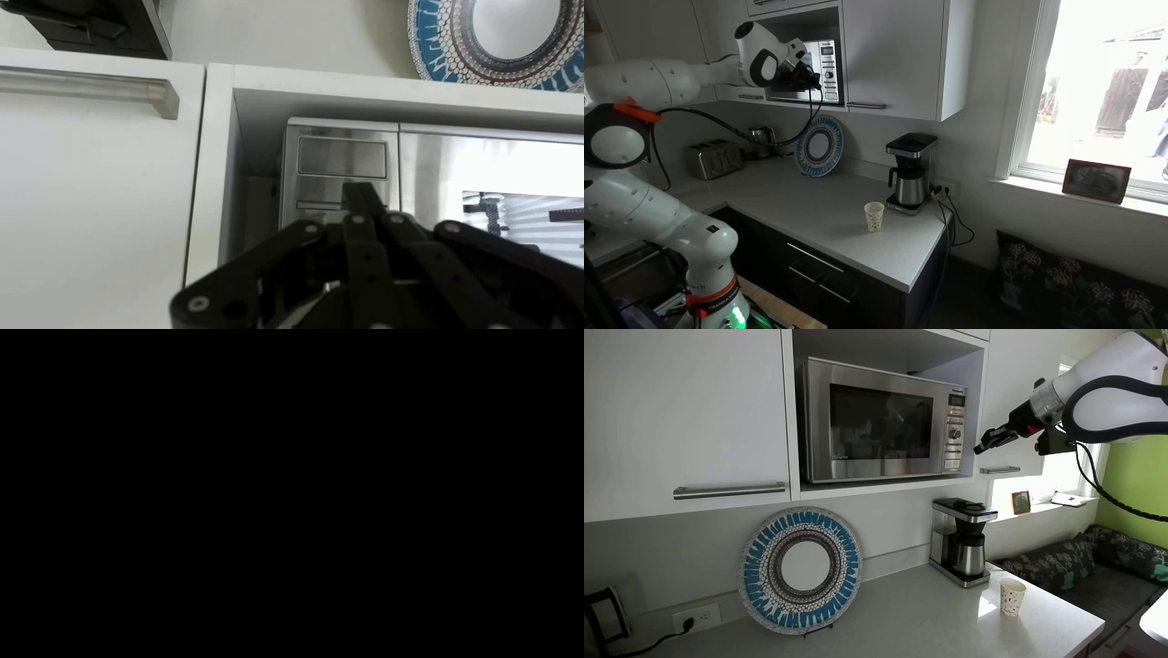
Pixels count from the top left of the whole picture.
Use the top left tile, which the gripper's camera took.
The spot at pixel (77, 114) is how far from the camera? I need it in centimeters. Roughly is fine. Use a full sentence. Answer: Relative to the camera, the spot at pixel (77, 114) sits at a depth of 23 cm.
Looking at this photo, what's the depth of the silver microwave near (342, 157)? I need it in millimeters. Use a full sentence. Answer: The camera is separated from the silver microwave near (342, 157) by 252 mm.
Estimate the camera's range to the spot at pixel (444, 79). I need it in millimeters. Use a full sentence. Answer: The estimated depth of the spot at pixel (444, 79) from the camera is 650 mm.
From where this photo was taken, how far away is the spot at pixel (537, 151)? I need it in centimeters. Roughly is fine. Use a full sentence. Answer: Measured from the camera, the spot at pixel (537, 151) is 27 cm away.
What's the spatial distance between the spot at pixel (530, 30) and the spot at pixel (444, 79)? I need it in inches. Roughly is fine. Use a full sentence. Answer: distance from the spot at pixel (530, 30) to the spot at pixel (444, 79) is roughly 7 in
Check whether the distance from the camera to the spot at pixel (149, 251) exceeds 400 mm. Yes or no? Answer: No.
